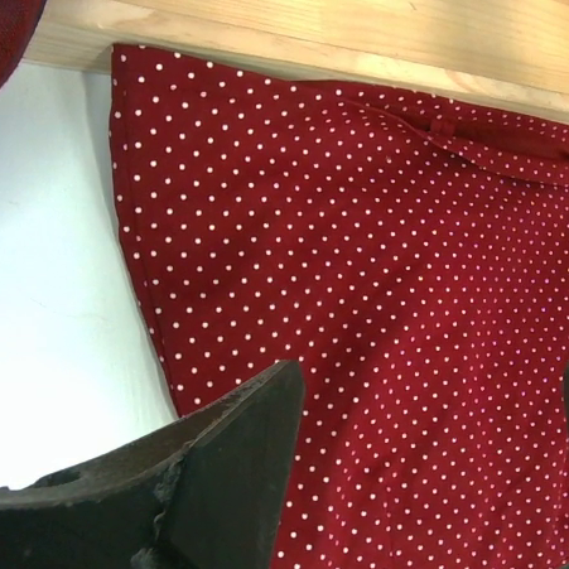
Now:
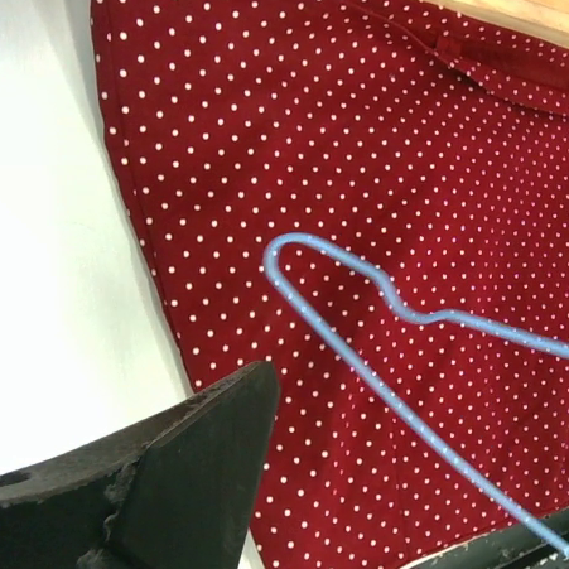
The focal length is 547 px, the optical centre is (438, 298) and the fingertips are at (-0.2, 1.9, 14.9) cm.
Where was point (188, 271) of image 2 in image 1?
[194, 356]
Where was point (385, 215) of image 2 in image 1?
[380, 292]
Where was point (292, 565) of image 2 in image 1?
out of view
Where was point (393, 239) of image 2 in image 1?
[387, 315]
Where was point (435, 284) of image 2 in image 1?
[429, 356]
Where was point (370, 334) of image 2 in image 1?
[365, 409]
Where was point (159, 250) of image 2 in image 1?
[167, 338]
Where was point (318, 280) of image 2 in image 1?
[316, 357]
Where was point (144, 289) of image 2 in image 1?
[152, 376]
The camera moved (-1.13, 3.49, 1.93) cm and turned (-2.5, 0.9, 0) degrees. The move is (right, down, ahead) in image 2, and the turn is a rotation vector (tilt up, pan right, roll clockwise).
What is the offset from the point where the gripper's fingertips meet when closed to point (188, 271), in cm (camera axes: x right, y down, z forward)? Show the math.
Same point in image 1: (194, 356)
Lens distortion: small
Without the rotation = (194, 356) rotated by (2.5, -0.9, 0) degrees = (185, 332)
Disparity in y = 332 - 271 = 61 px
Pixels from centre = 332 - 298 = 34 px
Depth = (focal length * move down - pixels from centre * move ahead) / disparity = (547 * 3.49 - 34 * 1.93) / 61 = (1909.03 - 65.62) / 61 = 1843.41 / 61 = 30.2 cm
Right of the camera = (x - centre x) * depth / focal length = (188 - 438) * 30.2 / 547 = -13.8 cm
Down from the camera = (y - centre y) * depth / focal length = (271 - 298) * 30.2 / 547 = -1.5 cm
Offset = (right, down, depth) - fingertips = (-13.8, -1.5, 30.2) - (-0.2, 1.9, 14.9) = (-13.6, -3.4, 15.3) cm
Is that point where the fingertips would close? no
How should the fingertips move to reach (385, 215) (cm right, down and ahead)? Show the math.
Same point in image 1: (380, 292)
Lens distortion: small
Without the rotation = (380, 292) rotated by (2.5, -0.9, 0) degrees = (371, 268)
Disparity in y = 268 - 215 = 53 px
Pixels from centre = 268 - 298 = -30 px
Depth = (focal length * move down - pixels from centre * move ahead) / disparity = (547 * 3.49 - (-30) * 1.93) / 53 = (1909.03 - (-57.9)) / 53 = 1966.93 / 53 = 37.1 cm
Right of the camera = (x - centre x) * depth / focal length = (385 - 438) * 37.1 / 547 = -3.6 cm
Down from the camera = (y - centre y) * depth / focal length = (215 - 298) * 37.1 / 547 = -5.6 cm
Offset = (right, down, depth) - fingertips = (-3.6, -5.6, 37.1) - (-0.2, 1.9, 14.9) = (-3.4, -7.5, 22.2) cm
Is that point where the fingertips would close? no
